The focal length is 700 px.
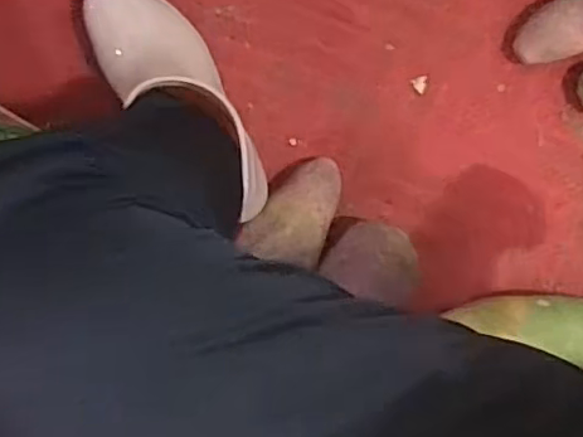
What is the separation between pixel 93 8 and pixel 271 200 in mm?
229

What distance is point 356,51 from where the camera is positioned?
67.6 centimetres

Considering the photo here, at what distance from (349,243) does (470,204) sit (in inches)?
5.96

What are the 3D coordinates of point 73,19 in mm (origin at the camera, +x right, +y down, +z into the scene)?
(-205, -189, 645)

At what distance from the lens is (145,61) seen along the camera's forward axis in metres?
0.584

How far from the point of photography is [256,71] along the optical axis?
2.184 ft

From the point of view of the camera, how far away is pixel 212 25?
2.153ft

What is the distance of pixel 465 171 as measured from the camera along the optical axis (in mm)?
693

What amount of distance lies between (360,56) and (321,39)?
42mm

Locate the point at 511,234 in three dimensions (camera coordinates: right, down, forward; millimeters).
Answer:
(219, 14, 697)

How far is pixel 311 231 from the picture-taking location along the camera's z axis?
619mm

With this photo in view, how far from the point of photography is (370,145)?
686mm

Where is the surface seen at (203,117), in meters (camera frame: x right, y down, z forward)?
(-0.059, -0.069, 0.470)

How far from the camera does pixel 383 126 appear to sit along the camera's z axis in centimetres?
68.5

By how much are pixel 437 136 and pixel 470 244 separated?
112 millimetres

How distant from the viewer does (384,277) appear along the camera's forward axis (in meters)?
0.605

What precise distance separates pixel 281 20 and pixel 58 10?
21.2cm
